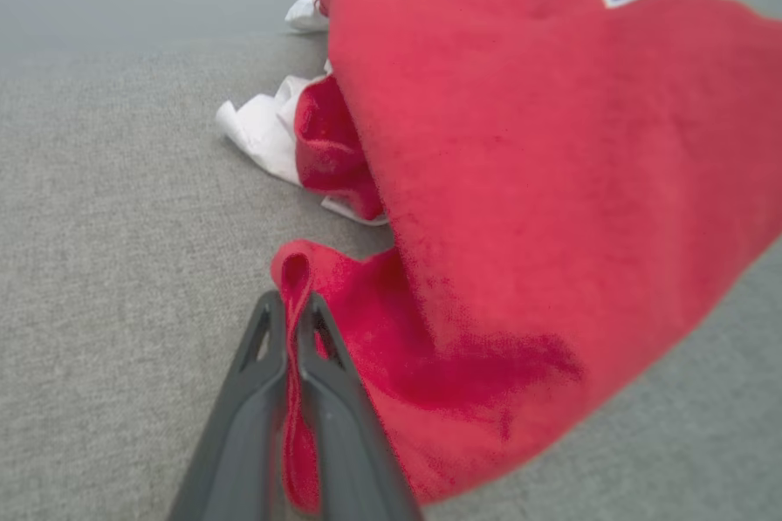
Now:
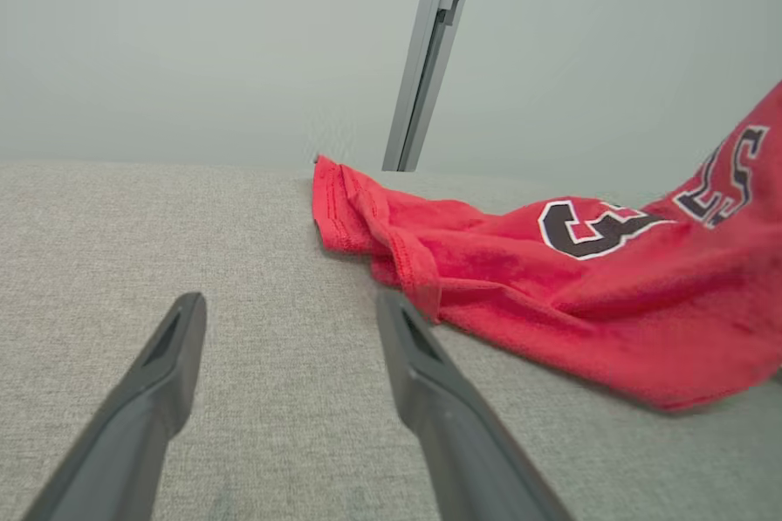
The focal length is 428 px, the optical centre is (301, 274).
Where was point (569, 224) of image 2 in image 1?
moved
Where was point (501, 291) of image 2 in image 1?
moved
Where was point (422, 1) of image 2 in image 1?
out of view
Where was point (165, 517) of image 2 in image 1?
out of view
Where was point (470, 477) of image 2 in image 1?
on the gripper
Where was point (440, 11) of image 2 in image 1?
out of view
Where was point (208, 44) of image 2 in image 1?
out of view
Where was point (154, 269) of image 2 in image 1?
out of view
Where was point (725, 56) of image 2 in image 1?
out of view
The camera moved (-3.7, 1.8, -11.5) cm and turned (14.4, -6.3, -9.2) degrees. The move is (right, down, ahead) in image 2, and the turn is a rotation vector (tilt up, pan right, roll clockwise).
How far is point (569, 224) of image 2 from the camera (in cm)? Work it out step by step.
Same point in image 1: it moved, so can't triangulate
Estimated depth ≈ 26.8 cm
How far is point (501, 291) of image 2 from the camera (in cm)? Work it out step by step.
Same point in image 1: it moved, so can't triangulate
Estimated depth ≈ 22.4 cm
